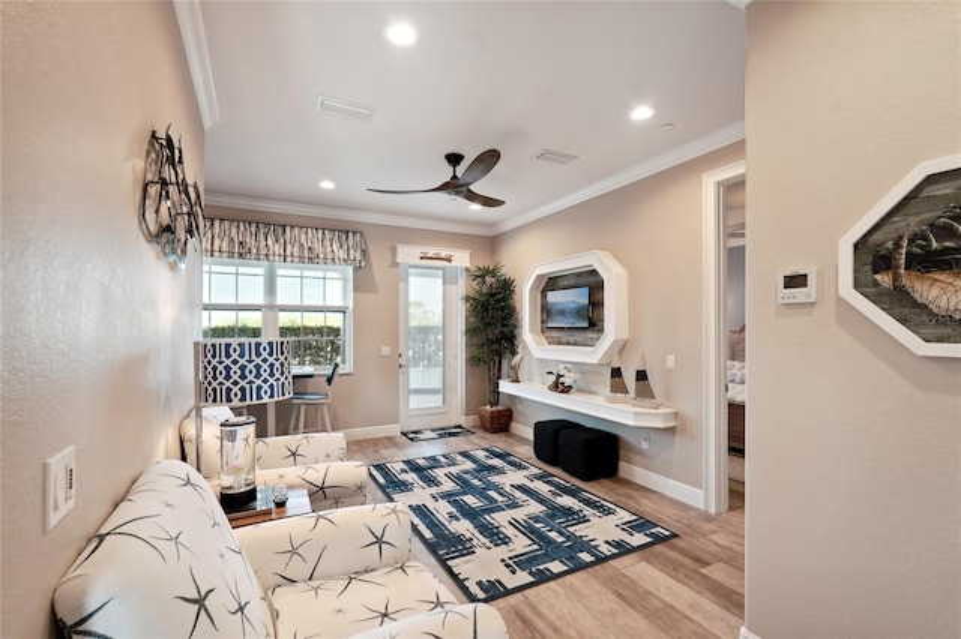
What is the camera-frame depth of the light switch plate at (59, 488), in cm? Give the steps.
Edge pixels: (73, 445), (46, 531)
Real size across the line of sight: about 15.8 cm
Apparent size = sqrt((73 - 46)^2 + (531 - 445)^2) = 90 px
Focal length: about 440 px
Depth = focal length * real size / apparent size = 440 * 15.8 / 90 = 77.2 cm
